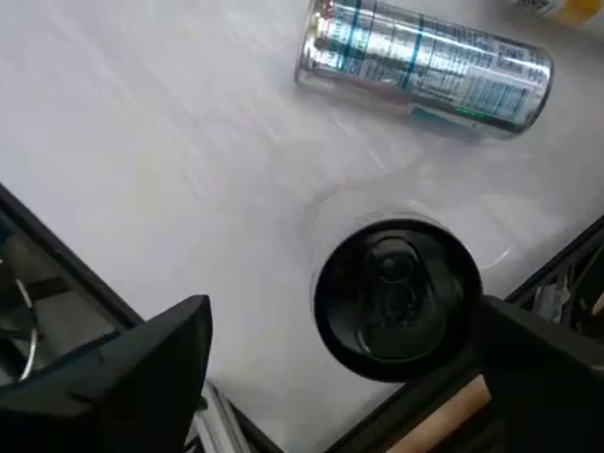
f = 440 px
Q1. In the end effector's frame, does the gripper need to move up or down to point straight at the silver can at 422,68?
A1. up

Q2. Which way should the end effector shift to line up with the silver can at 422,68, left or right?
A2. right

